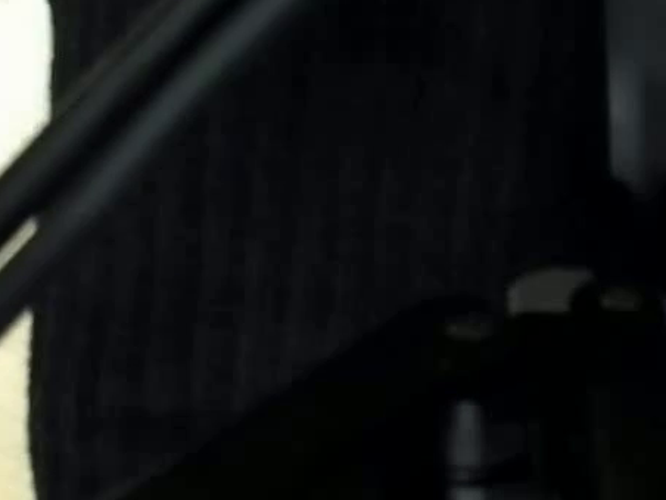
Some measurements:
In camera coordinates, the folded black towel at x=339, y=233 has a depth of 7.3 inches.
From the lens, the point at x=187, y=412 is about 7.7 inches away.
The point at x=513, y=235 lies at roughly 7.3 inches from the camera.
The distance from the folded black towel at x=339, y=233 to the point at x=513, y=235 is 1.2 inches.
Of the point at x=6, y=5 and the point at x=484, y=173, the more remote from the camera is the point at x=6, y=5.
